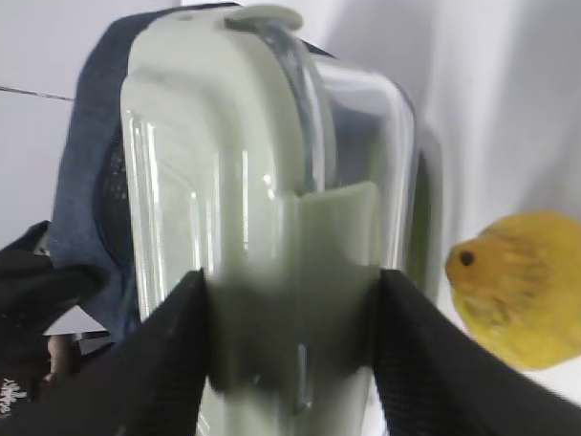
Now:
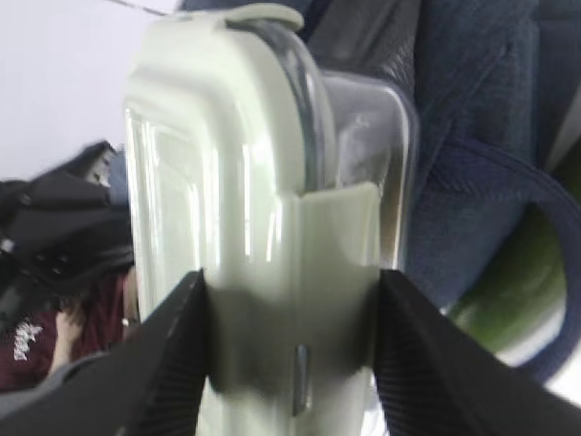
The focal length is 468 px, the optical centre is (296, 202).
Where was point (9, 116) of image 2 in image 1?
out of view
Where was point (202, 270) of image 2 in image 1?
moved
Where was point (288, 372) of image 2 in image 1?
moved
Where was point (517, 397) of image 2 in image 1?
on the gripper
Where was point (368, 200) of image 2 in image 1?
moved
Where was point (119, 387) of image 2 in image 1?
on the gripper
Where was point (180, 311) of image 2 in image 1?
on the gripper
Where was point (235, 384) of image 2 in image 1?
moved
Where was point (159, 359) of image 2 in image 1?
on the gripper
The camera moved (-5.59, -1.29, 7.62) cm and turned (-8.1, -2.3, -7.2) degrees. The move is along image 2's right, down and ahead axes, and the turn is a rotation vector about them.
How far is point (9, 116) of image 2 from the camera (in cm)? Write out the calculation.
Match in image 1: out of view, so can't triangulate
Depth ≈ 113.2 cm
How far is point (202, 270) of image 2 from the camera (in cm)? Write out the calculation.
Match in image 1: it moved, so can't triangulate
Depth ≈ 11.2 cm
